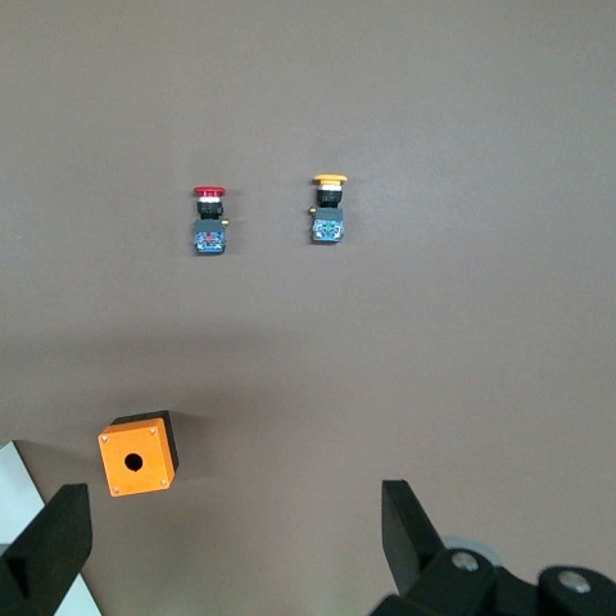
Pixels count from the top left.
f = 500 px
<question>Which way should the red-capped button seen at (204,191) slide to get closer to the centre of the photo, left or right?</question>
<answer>right</answer>
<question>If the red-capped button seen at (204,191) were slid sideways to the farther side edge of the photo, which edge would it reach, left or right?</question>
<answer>right</answer>
